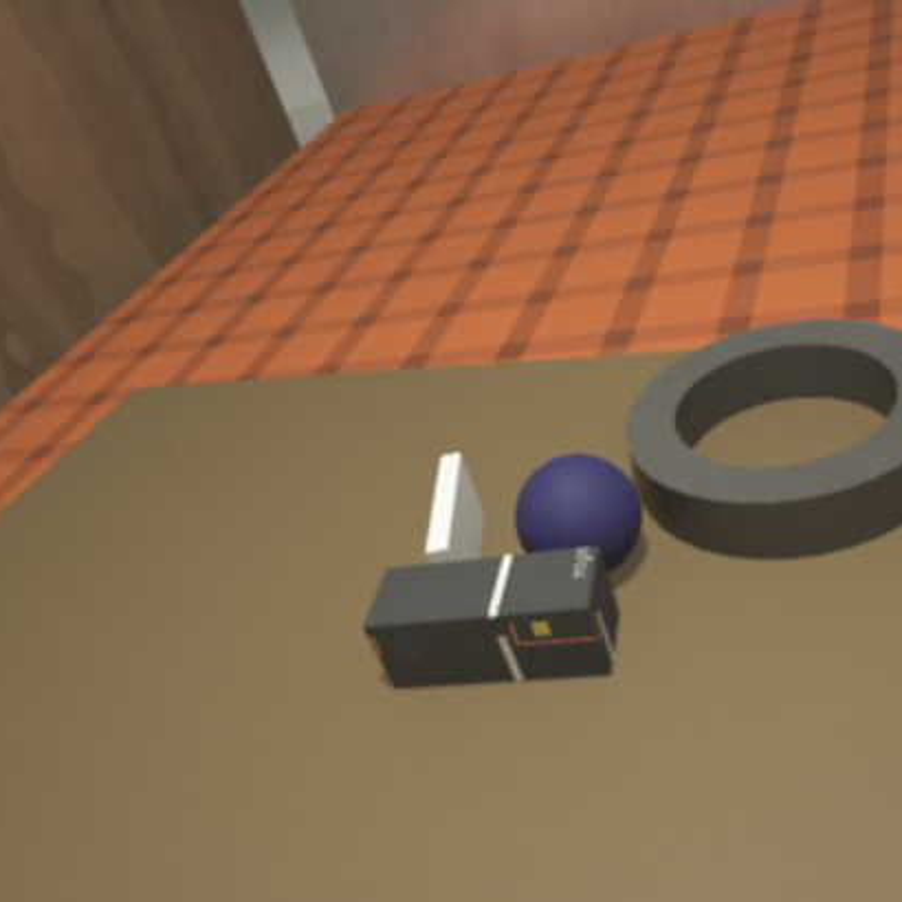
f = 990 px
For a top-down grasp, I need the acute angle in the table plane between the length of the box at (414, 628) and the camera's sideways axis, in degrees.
Approximately 14°.
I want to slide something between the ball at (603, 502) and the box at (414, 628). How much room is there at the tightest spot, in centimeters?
Approximately 0.4 centimetres.
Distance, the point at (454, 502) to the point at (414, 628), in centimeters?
Approximately 5.9 centimetres.
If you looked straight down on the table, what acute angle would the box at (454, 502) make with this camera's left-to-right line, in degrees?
Approximately 85°.
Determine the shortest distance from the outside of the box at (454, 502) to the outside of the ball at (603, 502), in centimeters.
Approximately 2.1 centimetres.
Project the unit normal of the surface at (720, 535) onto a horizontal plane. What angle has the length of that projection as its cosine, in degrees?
Approximately 0°.
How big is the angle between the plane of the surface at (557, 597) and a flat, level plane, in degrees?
Approximately 2°.
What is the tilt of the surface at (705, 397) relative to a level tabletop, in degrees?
Approximately 90°.
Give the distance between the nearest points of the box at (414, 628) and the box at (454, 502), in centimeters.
Approximately 0.5 centimetres.
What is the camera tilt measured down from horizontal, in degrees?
Approximately 30°.
